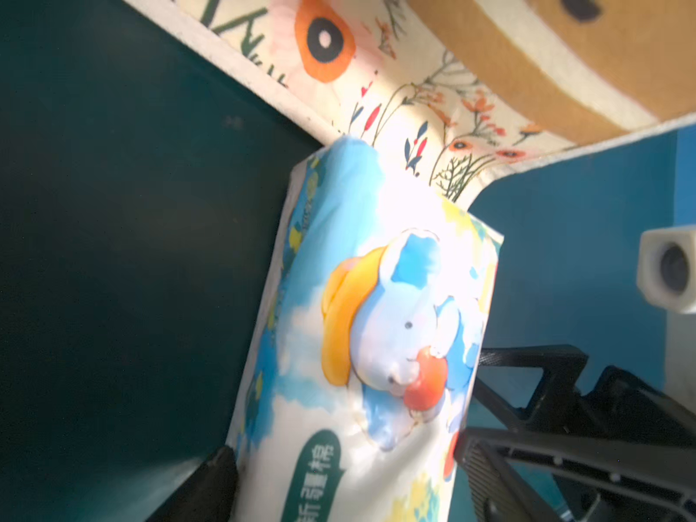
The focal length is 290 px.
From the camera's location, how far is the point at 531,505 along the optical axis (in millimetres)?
63

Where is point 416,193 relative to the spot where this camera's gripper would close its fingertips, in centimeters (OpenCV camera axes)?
(2.0, -7.4, 0.2)

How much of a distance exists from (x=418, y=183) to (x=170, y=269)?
9.7 cm

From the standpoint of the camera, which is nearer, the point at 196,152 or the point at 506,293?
the point at 196,152

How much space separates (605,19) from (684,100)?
3.8 centimetres

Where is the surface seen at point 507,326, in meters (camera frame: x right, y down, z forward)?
(0.125, 0.048, 0.224)

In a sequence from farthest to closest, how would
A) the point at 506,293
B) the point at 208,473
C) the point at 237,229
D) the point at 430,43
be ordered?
the point at 506,293 > the point at 237,229 > the point at 430,43 > the point at 208,473

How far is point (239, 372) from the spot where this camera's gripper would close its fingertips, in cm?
6.0

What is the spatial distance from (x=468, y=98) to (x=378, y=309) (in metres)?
0.088

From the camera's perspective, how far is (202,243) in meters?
0.120

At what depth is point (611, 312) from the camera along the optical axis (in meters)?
0.319

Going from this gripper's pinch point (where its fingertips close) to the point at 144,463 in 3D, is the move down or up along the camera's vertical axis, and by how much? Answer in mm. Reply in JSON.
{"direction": "down", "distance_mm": 19}

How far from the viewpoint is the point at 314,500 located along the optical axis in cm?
7.7

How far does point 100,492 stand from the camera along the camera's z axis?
104mm

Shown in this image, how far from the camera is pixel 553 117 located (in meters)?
0.108

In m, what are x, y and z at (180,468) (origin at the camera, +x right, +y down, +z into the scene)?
(-0.067, 0.078, 0.116)

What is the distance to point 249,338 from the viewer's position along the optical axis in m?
0.129

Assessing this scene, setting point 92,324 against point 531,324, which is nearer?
point 92,324

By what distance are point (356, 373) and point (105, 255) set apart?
3.78 inches

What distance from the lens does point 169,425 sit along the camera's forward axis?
0.375 ft

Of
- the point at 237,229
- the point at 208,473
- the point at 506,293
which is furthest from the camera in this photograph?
the point at 506,293

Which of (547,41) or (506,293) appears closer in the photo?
(547,41)

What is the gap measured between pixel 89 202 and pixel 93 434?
0.250 feet

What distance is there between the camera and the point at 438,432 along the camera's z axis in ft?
0.328

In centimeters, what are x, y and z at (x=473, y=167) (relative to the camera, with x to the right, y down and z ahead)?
(7.1, -4.9, 16.5)

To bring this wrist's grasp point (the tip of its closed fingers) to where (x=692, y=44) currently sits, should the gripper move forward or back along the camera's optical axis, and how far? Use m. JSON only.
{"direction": "back", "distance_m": 0.024}

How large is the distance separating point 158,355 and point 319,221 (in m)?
0.083
